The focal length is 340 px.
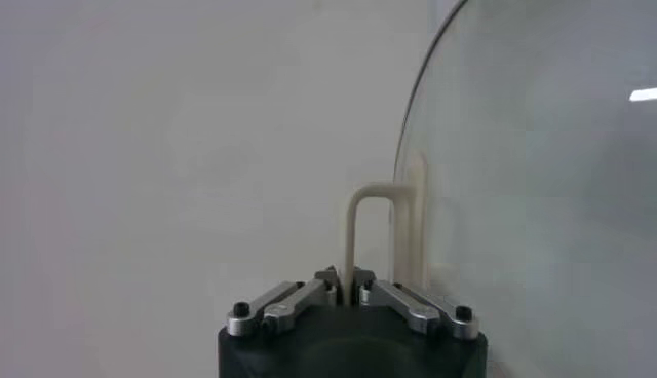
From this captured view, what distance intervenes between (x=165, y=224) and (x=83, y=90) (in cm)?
25.6

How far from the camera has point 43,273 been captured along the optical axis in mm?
566

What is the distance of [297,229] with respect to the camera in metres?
0.52

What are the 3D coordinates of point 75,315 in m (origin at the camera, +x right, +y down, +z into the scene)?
(-0.426, 0.204, 0.565)

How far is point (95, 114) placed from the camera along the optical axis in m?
0.55

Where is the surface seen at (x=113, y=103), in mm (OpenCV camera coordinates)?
(-349, -148, 545)

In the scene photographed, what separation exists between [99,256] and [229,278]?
0.23 meters

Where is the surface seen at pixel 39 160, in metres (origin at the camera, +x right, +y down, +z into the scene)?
(-0.481, -0.056, 0.558)

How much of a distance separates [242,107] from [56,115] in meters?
0.32

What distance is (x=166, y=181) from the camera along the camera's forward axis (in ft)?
1.78

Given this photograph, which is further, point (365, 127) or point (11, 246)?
point (11, 246)

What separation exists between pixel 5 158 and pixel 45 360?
348 mm

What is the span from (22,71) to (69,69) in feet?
0.29

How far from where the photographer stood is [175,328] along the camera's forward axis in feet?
1.81

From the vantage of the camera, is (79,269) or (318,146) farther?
(79,269)

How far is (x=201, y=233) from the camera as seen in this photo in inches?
21.14

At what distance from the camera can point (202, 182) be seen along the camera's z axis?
1.747 feet

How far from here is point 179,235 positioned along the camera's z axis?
0.54 m

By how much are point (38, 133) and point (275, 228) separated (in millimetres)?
431

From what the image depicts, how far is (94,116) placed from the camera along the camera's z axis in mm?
549
